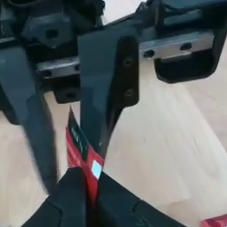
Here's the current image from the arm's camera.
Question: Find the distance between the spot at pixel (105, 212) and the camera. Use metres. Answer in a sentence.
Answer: Seen from the camera, the spot at pixel (105, 212) lies at a depth of 0.074 m.

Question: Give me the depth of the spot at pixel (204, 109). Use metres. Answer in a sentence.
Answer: Looking through the camera, the spot at pixel (204, 109) is about 0.326 m away.

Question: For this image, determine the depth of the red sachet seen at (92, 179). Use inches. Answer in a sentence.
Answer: From the lens, the red sachet seen at (92, 179) is about 3.6 in away.

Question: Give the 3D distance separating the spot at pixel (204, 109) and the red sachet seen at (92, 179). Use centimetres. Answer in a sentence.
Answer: As the crow flies, the spot at pixel (204, 109) to the red sachet seen at (92, 179) is 25.8 cm.

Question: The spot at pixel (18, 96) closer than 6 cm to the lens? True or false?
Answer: false

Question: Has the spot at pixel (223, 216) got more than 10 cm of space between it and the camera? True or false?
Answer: true

